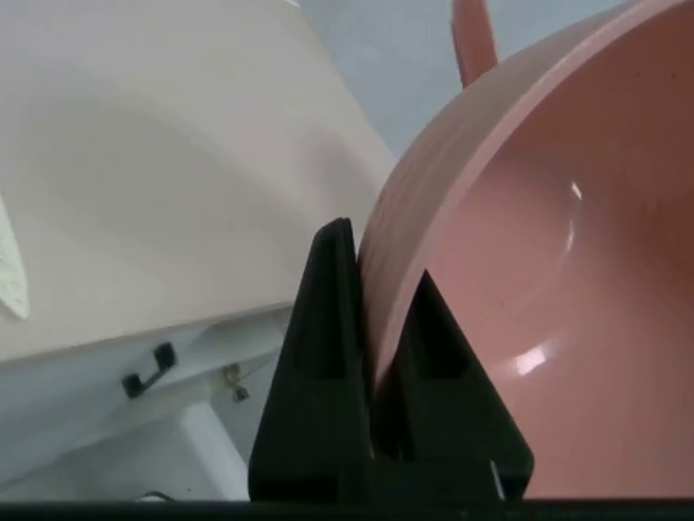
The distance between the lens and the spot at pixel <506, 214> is 6.2 inches.
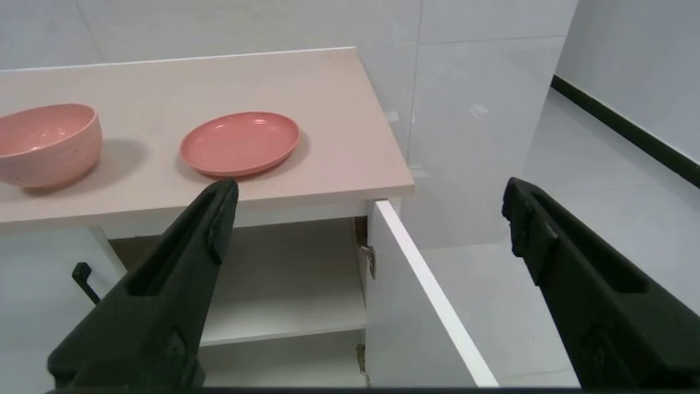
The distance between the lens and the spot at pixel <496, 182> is 51.9 inches.
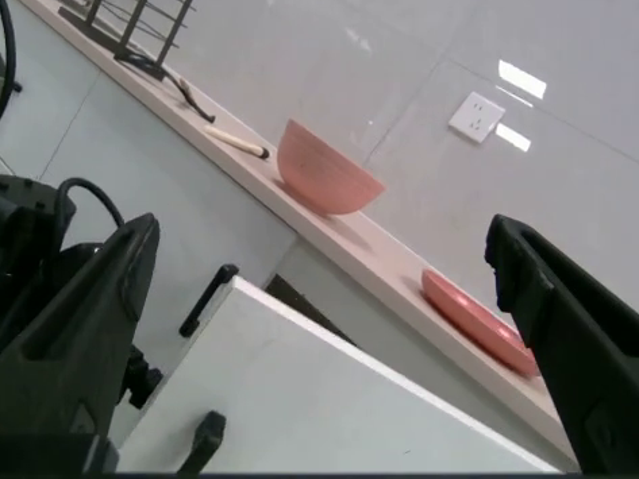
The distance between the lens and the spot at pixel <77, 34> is 23.8 inches.
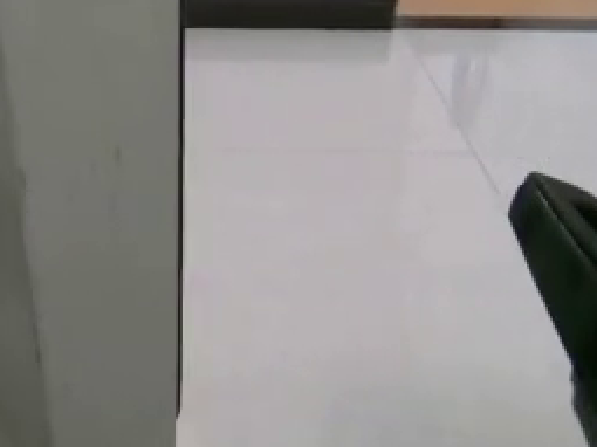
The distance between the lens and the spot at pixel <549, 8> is 81.3 inches.
